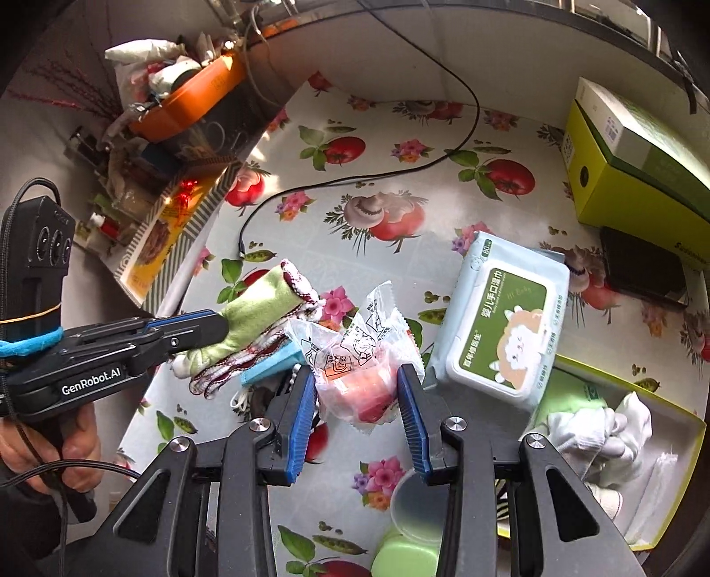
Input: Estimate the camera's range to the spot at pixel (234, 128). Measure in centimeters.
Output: 46.2
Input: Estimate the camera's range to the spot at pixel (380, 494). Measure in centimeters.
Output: 20.5
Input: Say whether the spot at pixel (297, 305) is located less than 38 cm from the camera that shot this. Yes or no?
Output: yes
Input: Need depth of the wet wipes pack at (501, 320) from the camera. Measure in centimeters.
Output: 16.9
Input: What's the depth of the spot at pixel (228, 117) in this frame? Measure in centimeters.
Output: 43.2
